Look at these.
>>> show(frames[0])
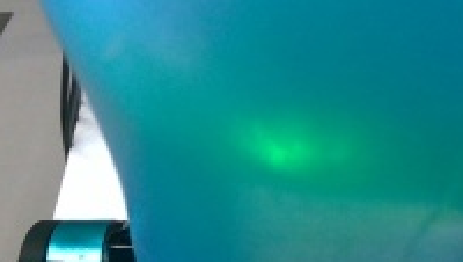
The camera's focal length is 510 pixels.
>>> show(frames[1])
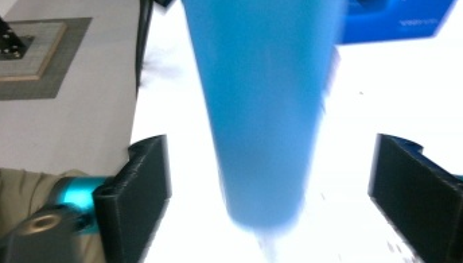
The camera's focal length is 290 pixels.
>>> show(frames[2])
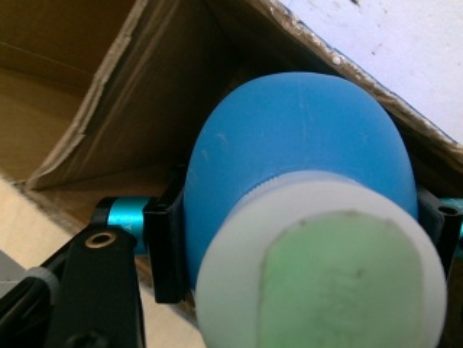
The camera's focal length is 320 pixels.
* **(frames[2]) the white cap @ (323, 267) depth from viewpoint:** 5cm
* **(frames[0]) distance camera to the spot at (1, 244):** 104cm
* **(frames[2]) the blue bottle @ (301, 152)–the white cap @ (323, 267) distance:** 3cm
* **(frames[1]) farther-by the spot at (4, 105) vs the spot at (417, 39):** 85cm
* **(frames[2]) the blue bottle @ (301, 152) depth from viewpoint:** 7cm
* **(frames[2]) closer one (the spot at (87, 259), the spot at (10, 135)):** the spot at (87, 259)
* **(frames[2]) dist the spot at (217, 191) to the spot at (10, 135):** 11cm
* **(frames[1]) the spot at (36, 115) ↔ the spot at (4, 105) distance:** 17cm
